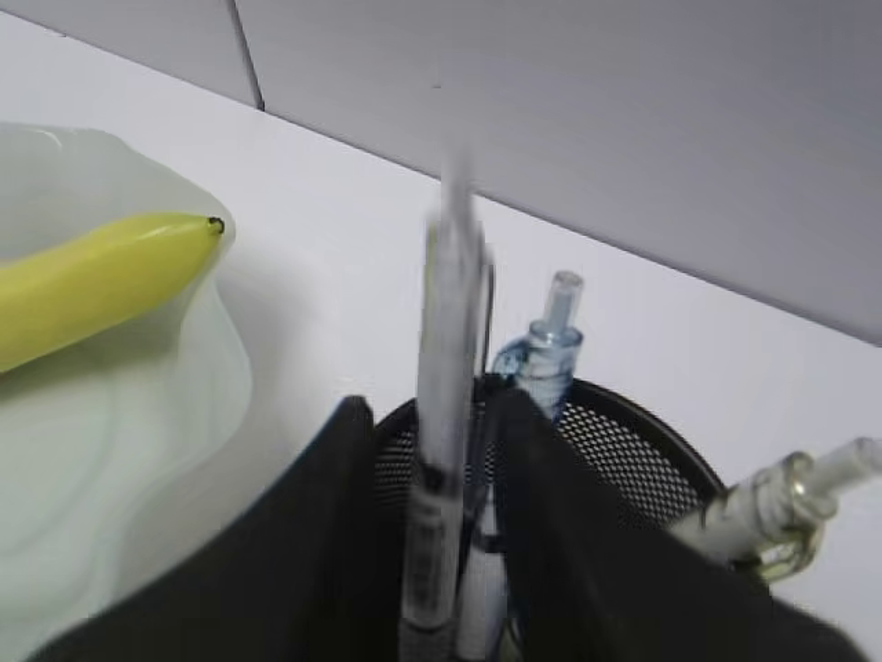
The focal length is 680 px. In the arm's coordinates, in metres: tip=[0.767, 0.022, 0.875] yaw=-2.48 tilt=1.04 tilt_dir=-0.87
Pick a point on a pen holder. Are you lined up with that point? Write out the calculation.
Pen holder: pixel (620, 442)
Where the gripper would land if lowered vertically: (457, 582)
Gap right in the image ≈ 0.036 m
Gap up in the image ≈ 0.005 m
Image right, in the arm's axes = (cos(yaw), sin(yaw)) = (cos(-2.48), sin(-2.48)) = (-0.789, -0.614)
Image up, in the arm's axes = (-sin(yaw), cos(yaw)) = (0.614, -0.789)
Move = gap right × image right + gap up × image up = 0.036 × (-0.789, -0.614) + 0.005 × (0.614, -0.789) = (-0.025, -0.026) m
New position = tip + move = (0.767, 0.022) + (-0.025, -0.026) = (0.742, -0.004) m
Distance to move = √((-0.025)² + (-0.026)²) = 0.036 m
Lined up (within 0.02 m)? 0.036 ≥ 0.02, so no
